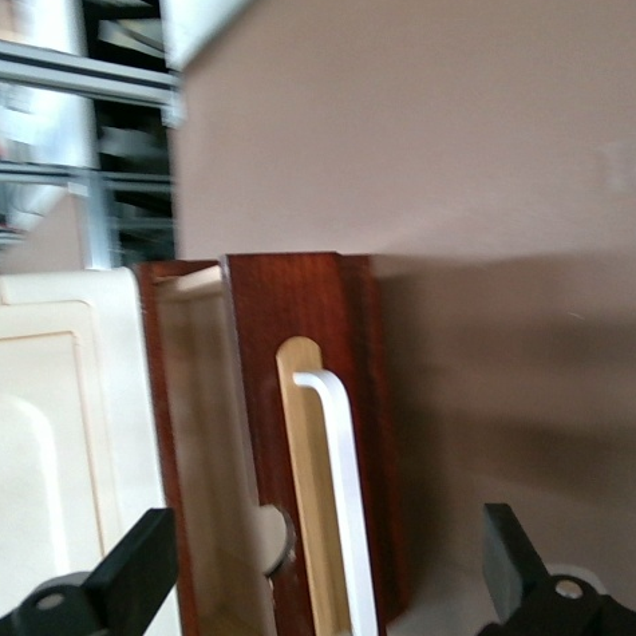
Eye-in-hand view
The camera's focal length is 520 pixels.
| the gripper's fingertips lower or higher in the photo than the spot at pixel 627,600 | higher |
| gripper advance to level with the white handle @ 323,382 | 128 millimeters |
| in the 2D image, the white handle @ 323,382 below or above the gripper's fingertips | above |
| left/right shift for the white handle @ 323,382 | left 10 millimeters |
